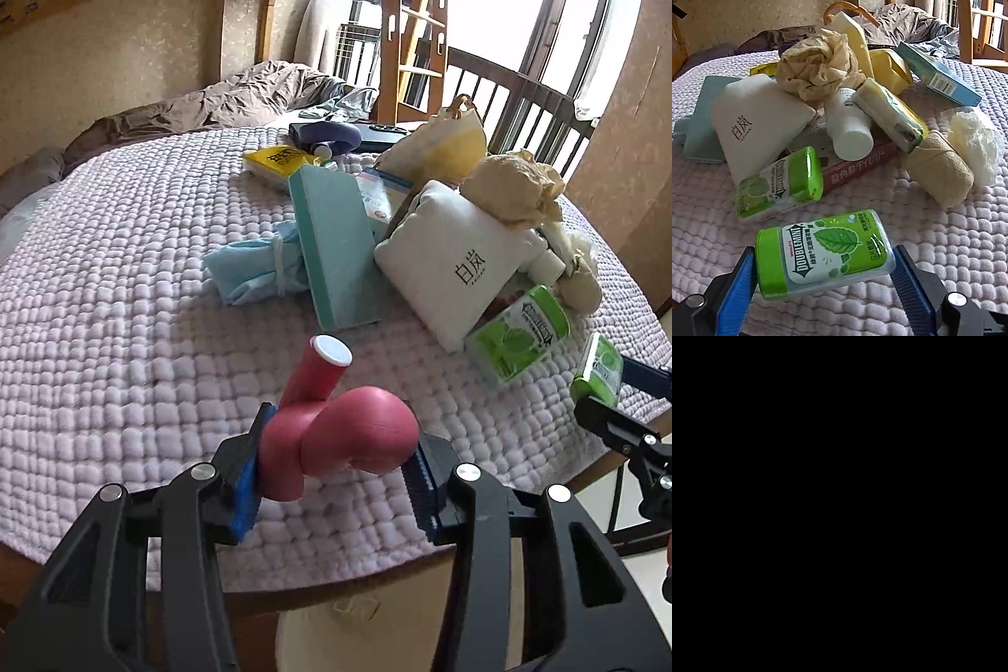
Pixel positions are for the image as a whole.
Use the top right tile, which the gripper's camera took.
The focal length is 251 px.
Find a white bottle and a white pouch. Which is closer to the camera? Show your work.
White bottle: at (849, 126), depth ≈ 16.0 cm
White pouch: at (754, 130), depth ≈ 18.1 cm
Depths: 16.0 < 18.1
Answer: white bottle
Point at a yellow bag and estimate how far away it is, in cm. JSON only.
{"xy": [891, 70], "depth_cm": 22.6}
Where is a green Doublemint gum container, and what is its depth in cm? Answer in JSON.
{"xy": [825, 253], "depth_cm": 11.4}
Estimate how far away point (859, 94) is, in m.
0.167
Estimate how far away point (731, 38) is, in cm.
191.4
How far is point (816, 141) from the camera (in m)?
0.192
